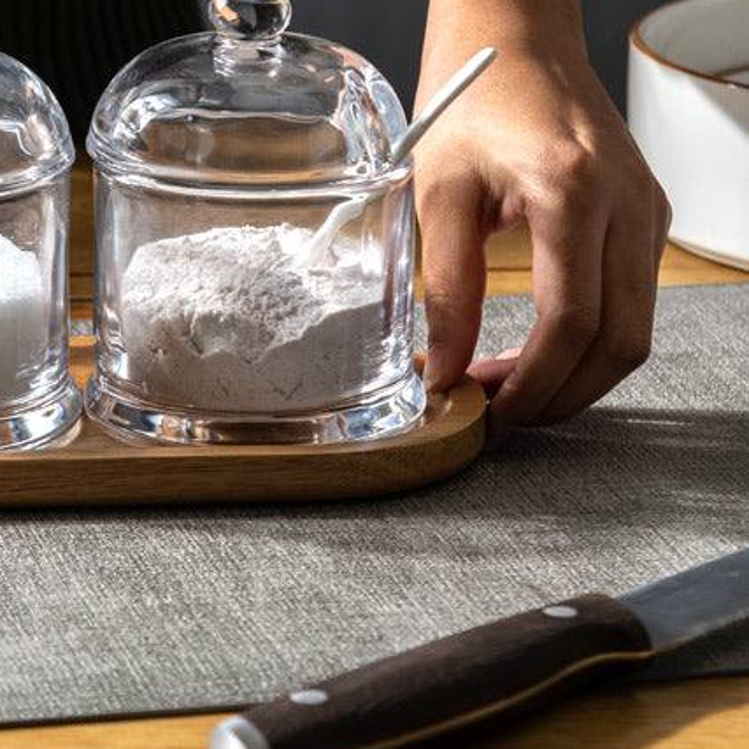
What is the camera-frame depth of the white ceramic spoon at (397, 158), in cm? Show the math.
Edge pixels: (492, 49), (302, 263)
Physical size across the view ≈ 8.4 cm
Apparent size = √((492 − 302)² + (263 − 49)²) = 286 px
Focal length ≈ 3510 px
Depth = focal length × physical size ÷ apparent size = 3510 × 8.4 ÷ 286 = 103.1 cm
